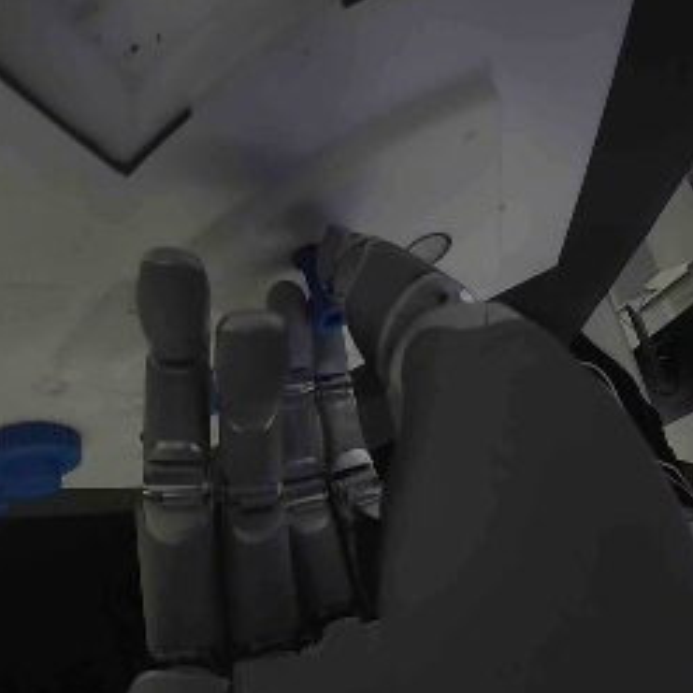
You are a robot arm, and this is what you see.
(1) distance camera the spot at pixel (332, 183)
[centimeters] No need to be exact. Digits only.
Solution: 11
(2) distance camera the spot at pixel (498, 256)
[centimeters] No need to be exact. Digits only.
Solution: 18
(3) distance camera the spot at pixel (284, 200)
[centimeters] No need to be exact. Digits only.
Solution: 11
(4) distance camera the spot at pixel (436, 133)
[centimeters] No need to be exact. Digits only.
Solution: 10
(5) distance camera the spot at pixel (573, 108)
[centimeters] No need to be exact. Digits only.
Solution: 11
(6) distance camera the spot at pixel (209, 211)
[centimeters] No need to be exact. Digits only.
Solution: 11
